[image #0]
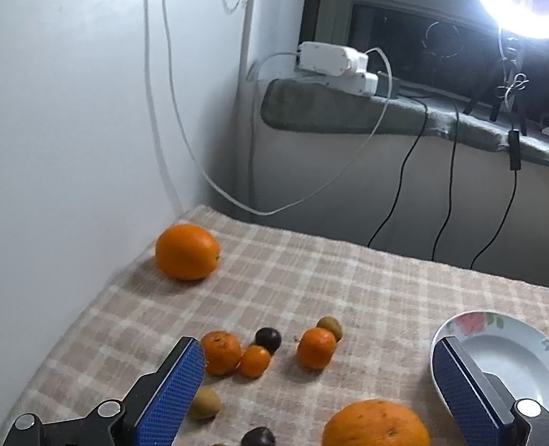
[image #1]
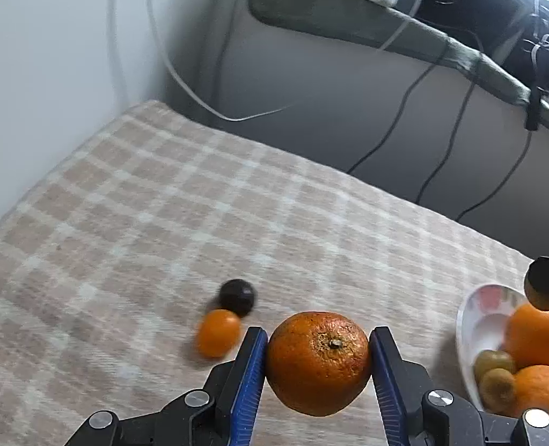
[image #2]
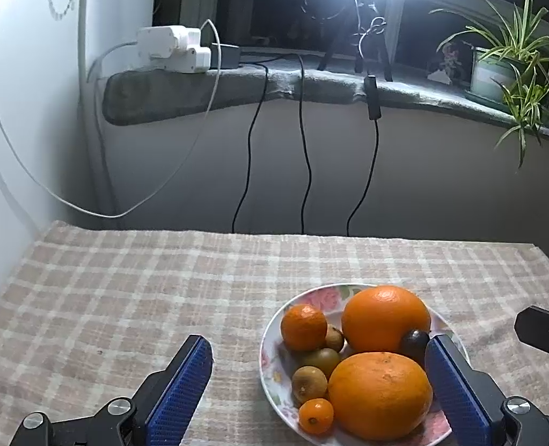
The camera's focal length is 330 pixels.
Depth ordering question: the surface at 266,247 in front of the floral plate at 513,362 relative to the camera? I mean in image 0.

Nope

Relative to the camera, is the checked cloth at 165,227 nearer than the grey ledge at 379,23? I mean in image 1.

Yep

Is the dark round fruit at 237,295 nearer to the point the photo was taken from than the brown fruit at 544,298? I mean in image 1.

Nope

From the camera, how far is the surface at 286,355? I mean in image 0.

From the lens, the surface at 286,355 is about 29.2 cm away.

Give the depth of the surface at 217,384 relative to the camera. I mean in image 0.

The z-distance from the camera to the surface at 217,384 is 25.6 cm.

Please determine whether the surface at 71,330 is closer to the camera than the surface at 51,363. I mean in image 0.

Nope

